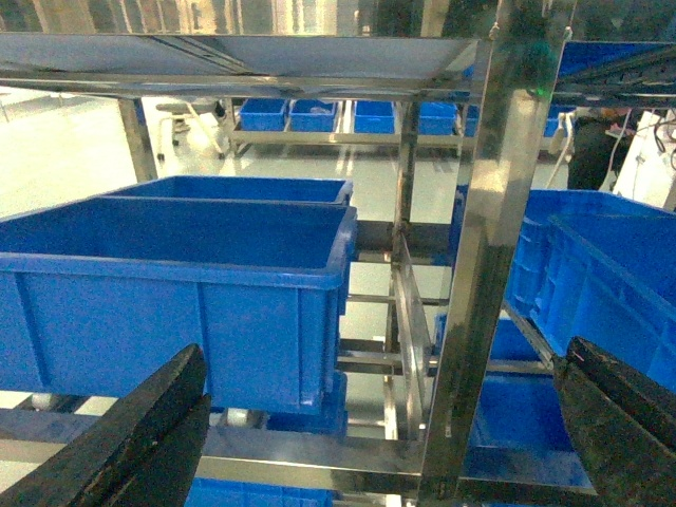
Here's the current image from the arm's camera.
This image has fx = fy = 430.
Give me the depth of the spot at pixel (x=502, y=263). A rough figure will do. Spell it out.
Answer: two hundred eighty-seven millimetres
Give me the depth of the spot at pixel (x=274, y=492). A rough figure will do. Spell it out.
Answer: six hundred eighty-seven millimetres
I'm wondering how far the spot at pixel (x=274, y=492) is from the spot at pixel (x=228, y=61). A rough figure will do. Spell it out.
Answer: six hundred thirty-two millimetres
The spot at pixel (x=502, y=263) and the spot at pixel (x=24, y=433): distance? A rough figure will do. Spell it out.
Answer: five hundred three millimetres
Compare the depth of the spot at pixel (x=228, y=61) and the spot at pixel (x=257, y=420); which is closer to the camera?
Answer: the spot at pixel (x=228, y=61)
